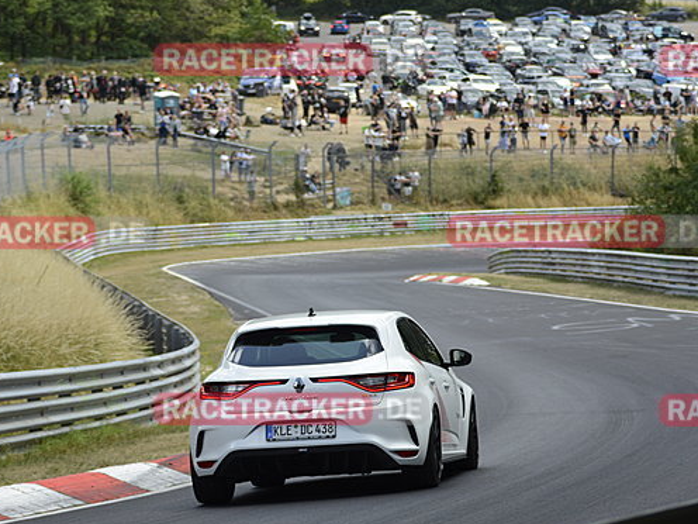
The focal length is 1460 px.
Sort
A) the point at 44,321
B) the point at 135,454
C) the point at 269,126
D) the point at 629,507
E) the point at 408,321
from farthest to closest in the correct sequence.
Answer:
the point at 269,126 > the point at 44,321 > the point at 135,454 > the point at 408,321 > the point at 629,507

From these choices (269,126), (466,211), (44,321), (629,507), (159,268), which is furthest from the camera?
(269,126)

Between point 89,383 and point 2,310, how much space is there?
225 cm

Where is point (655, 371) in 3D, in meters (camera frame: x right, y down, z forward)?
(4.23, 1.51, 20.34)

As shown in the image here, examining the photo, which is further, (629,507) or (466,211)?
(466,211)

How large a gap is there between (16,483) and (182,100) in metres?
60.8

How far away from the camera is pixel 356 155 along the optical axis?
60.8 metres

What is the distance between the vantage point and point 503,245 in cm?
5306

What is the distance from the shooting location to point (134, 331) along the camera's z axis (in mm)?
22093

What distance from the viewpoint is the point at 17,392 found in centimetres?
1475

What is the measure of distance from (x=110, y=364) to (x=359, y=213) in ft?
142

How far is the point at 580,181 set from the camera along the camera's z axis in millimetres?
61763

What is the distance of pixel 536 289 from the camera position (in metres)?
35.9

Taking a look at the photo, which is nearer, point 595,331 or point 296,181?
point 595,331

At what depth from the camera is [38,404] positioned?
1505 centimetres

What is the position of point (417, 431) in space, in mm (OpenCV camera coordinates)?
(502, 1249, 10773)

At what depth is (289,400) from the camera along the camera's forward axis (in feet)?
34.8

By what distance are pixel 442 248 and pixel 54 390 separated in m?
37.1

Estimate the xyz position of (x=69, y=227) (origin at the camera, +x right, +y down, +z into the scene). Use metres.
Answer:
(-9.08, -1.12, 47.20)

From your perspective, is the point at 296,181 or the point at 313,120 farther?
the point at 313,120

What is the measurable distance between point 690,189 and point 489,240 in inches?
807

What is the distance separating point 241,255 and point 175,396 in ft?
107

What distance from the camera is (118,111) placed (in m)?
68.4
